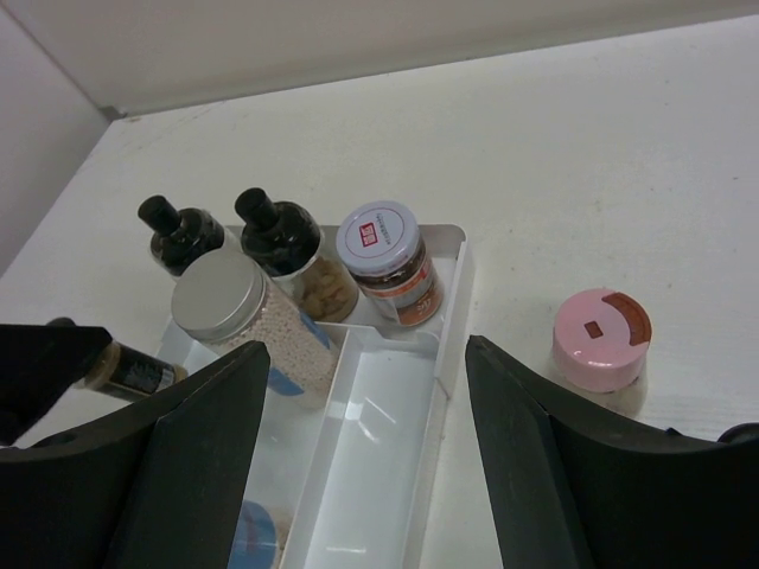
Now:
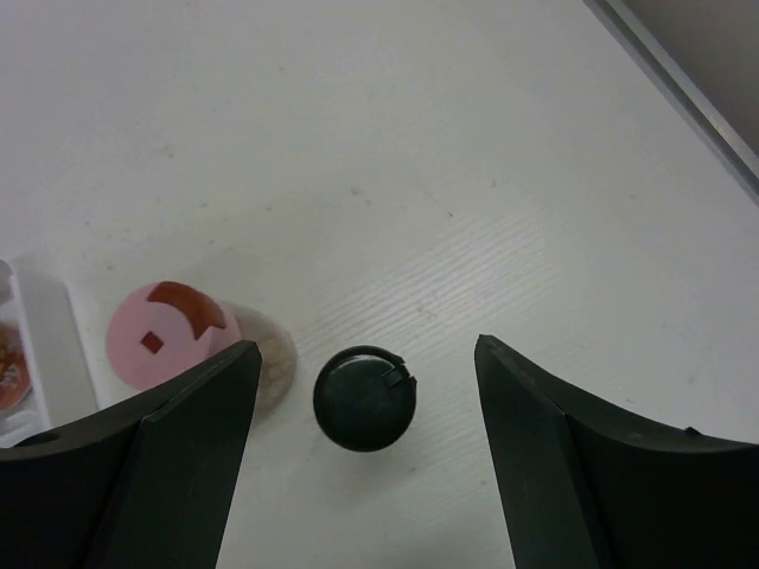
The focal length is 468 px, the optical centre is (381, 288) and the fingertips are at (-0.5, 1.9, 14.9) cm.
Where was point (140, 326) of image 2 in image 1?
[588, 315]
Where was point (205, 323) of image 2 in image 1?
[645, 336]
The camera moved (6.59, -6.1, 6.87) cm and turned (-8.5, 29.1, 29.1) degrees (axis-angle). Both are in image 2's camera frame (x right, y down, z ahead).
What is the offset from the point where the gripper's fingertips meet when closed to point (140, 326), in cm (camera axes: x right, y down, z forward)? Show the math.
Match in image 1: (588, 315)
Lens distortion: small
Corrected for the turn = (588, 315) rotated by (8.5, -29.1, -29.1) degrees = (319, 208)
Parallax in x = 319 − 140 = 179 px
Pixels from centre = 319 − 381 = -62 px
Depth = (focal length × move right − pixels from centre × move ahead) / parallax = (468 × 6.59 − (-62) × 6.87) / 179 = (3084.12 − (-425.94)) / 179 = 3510.06 / 179 = 19.6 cm
Right of the camera = (x − centre x) × depth / focal length = (140 − 381) × 19.6 / 468 = -10.1 cm
Down from the camera = (y − centre y) × depth / focal length = (326 − 288) × 19.6 / 468 = 1.6 cm
From the fingertips = (right, down, depth) − fingertips = (-10.1, 1.6, 19.6) − (-0.5, 1.9, 14.9) = (-9.6, -0.3, 4.7) cm
Would closing now pinch that exact spot? no
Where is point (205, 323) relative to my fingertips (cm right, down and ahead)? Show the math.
Match in image 1: (645, 336)
Lens distortion: small
Corrected for the turn = (645, 336) rotated by (8.5, -29.1, -29.1) degrees = (368, 203)
Parallax in x = 368 − 205 = 163 px
Pixels from centre = 368 − 381 = -13 px
Depth = (focal length × move right − pixels from centre × move ahead) / parallax = (468 × 6.59 − (-13) × 6.87) / 163 = (3084.12 − (-89.31)) / 163 = 3173.43 / 163 = 19.5 cm
Right of the camera = (x − centre x) × depth / focal length = (205 − 381) × 19.5 / 468 = -7.3 cm
Down from the camera = (y − centre y) × depth / focal length = (323 − 288) × 19.5 / 468 = 1.5 cm
From the fingertips = (right, down, depth) − fingertips = (-7.3, 1.5, 19.5) − (-0.5, 1.9, 14.9) = (-6.8, -0.4, 4.6) cm
Would closing now pinch that exact spot? no
